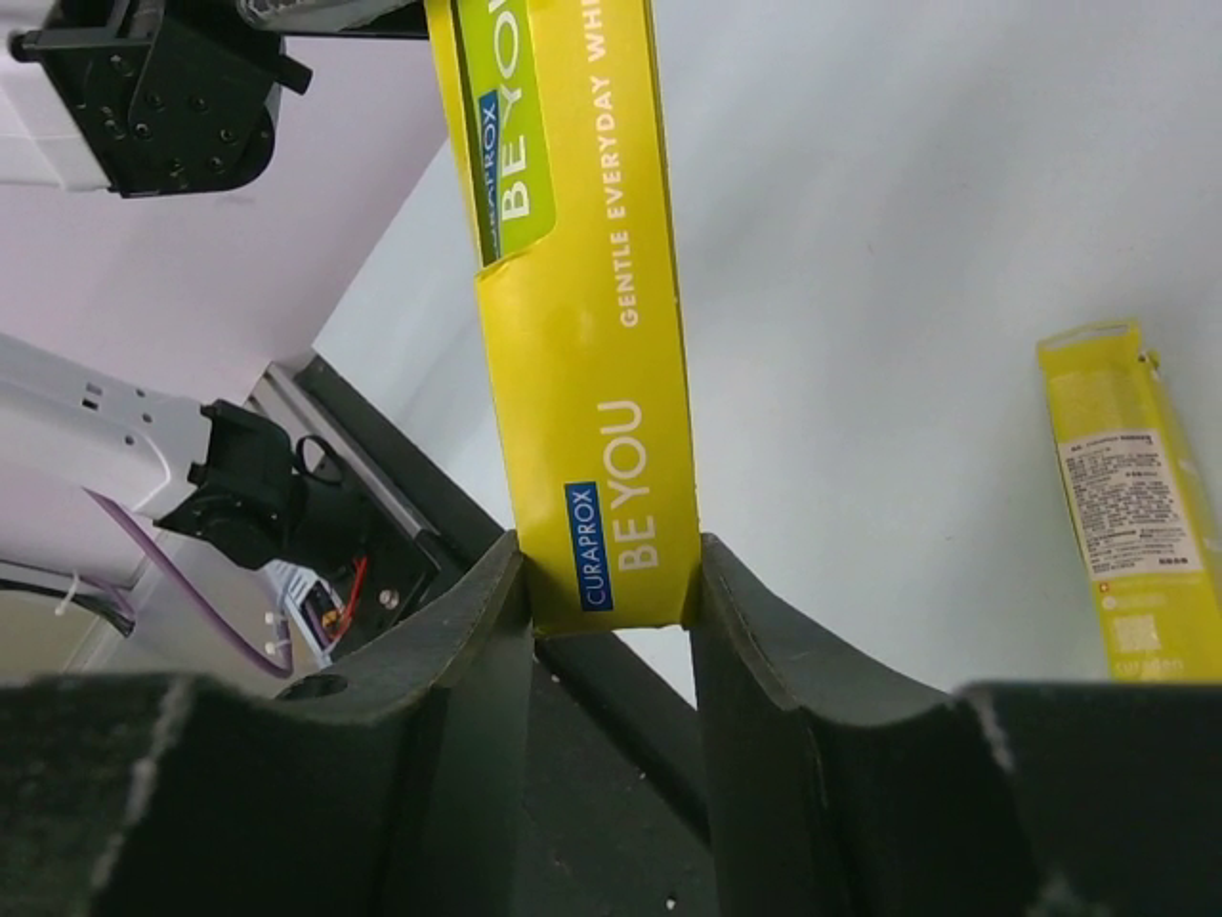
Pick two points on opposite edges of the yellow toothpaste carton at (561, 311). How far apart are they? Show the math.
Real span: about 3.1 cm
Endpoints: (481, 319), (677, 300)
Span in the image = sqrt((677 - 481)^2 + (319 - 300)^2) = 197 px
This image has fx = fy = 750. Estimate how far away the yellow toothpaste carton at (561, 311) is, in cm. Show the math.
Depth = focal length * real span / span in the image = 750 * 3.1 / 197 = 11.8 cm
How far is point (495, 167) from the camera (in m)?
0.12
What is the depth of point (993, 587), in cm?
30.9
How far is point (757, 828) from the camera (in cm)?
7.8
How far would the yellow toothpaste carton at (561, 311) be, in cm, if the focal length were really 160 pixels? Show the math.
Depth = focal length * real span / span in the image = 160 * 3.1 / 197 = 2.5 cm
